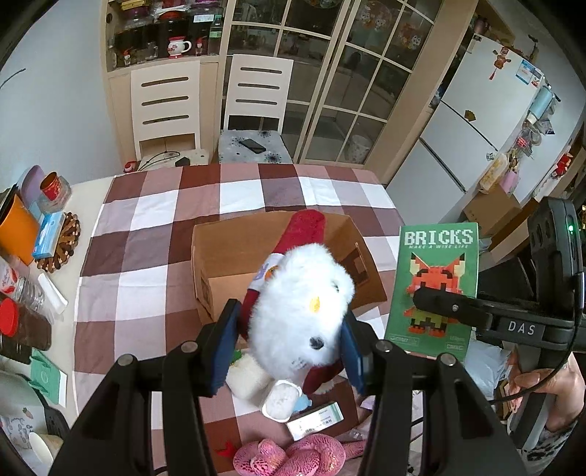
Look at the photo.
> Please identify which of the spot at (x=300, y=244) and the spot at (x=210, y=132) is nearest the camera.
The spot at (x=300, y=244)
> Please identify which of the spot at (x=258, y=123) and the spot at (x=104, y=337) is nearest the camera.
The spot at (x=104, y=337)
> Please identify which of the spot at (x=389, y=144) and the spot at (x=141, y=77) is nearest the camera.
The spot at (x=141, y=77)
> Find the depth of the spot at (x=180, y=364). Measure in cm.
6.4 cm
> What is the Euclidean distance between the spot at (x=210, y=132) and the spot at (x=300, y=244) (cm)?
124.3 cm
